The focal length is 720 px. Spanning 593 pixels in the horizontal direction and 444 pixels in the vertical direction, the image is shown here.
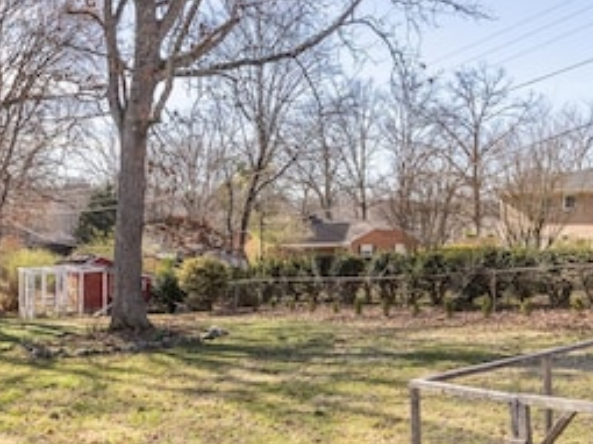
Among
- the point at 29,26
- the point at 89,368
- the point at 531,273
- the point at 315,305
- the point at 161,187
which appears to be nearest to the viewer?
the point at 89,368

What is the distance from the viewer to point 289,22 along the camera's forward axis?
14.4 m

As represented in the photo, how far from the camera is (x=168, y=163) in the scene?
2214cm

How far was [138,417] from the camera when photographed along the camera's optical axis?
6.92 metres

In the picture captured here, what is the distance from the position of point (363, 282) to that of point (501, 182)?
15565 millimetres

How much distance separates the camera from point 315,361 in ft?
33.0

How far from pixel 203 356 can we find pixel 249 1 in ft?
22.3

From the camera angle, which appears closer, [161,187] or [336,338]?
[336,338]

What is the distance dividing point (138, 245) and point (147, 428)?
7050 mm

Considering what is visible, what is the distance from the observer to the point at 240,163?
115ft

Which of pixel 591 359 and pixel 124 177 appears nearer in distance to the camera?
pixel 591 359

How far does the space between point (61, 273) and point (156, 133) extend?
6.63 m

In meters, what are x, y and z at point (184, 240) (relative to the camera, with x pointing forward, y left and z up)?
(24.69, 3.72, -0.69)

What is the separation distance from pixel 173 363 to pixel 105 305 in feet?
44.3

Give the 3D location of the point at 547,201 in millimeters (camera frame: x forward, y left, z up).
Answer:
(30181, -10621, 829)

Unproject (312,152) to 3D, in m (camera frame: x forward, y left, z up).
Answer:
(37.51, -0.91, 3.47)

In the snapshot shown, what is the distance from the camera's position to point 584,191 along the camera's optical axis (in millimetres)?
38140

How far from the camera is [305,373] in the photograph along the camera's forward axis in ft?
29.8

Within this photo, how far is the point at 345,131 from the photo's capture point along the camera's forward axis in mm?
39977

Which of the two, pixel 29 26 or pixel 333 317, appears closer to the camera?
pixel 333 317

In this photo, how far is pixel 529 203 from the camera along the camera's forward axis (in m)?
30.2

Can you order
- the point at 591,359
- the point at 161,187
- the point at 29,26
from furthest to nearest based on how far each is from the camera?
the point at 161,187
the point at 29,26
the point at 591,359

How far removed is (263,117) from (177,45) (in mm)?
20010
